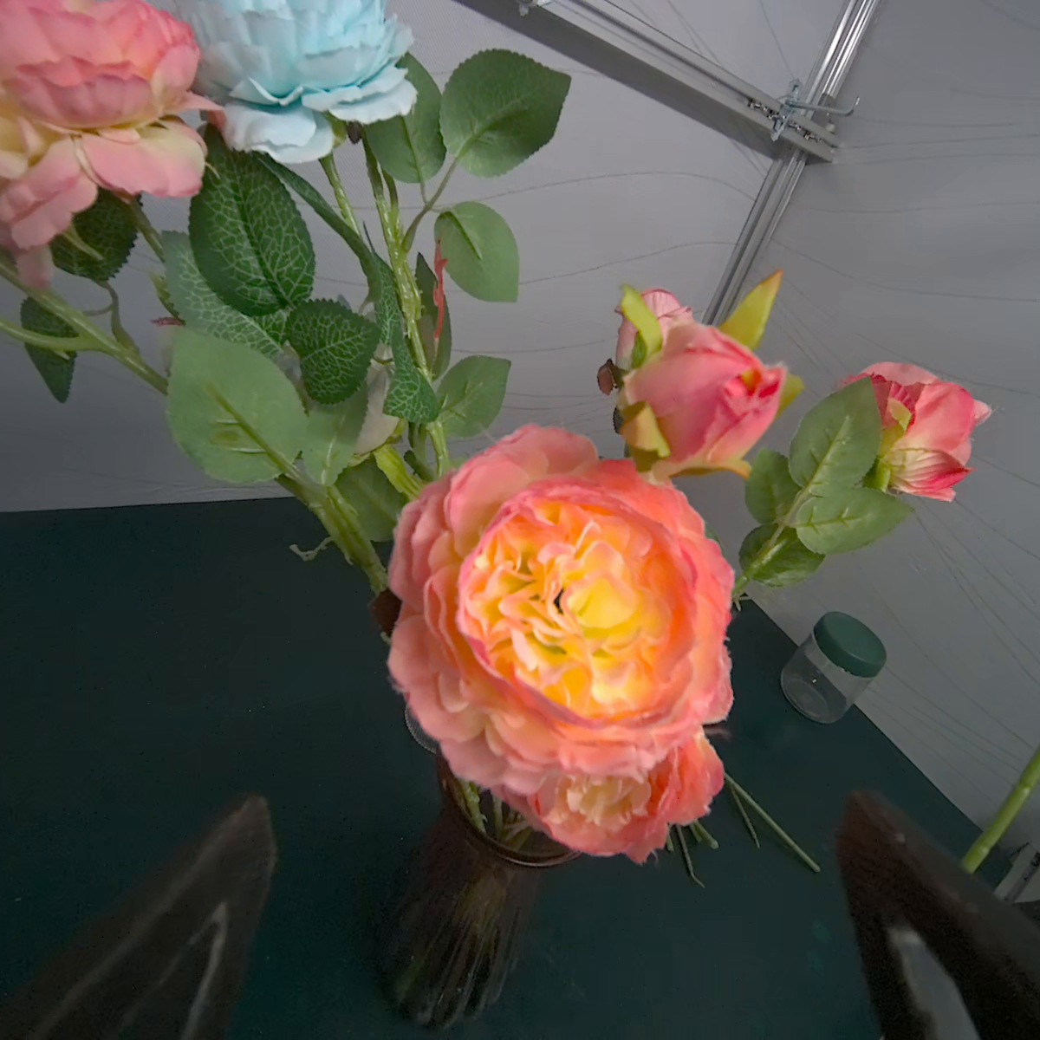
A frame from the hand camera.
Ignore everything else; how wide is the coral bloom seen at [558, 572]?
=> Something like 7.7 centimeters.
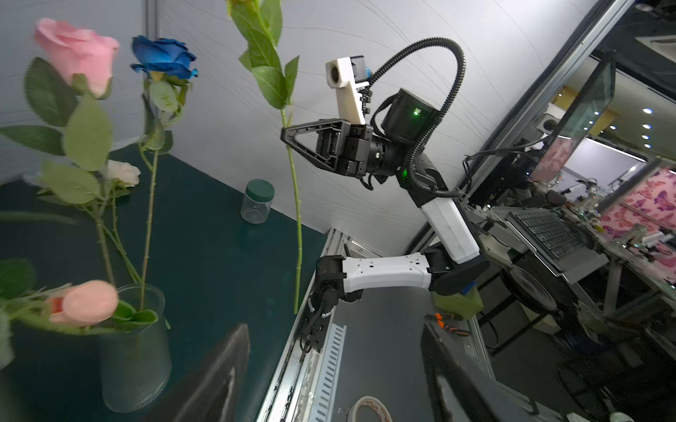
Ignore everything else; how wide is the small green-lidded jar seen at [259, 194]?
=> Something like 8.0 centimeters.
